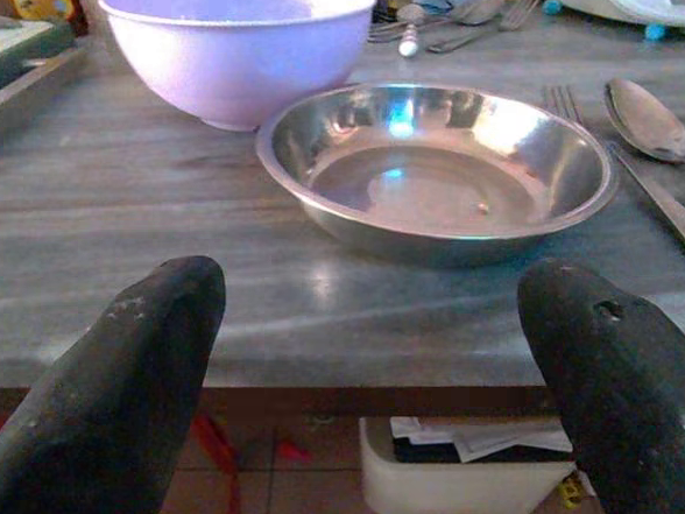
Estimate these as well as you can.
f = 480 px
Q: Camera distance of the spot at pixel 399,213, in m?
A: Around 0.206 m
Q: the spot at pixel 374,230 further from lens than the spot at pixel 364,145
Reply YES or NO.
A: NO
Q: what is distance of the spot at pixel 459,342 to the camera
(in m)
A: Around 0.155 m
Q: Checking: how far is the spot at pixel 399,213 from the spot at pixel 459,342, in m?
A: Around 0.070 m
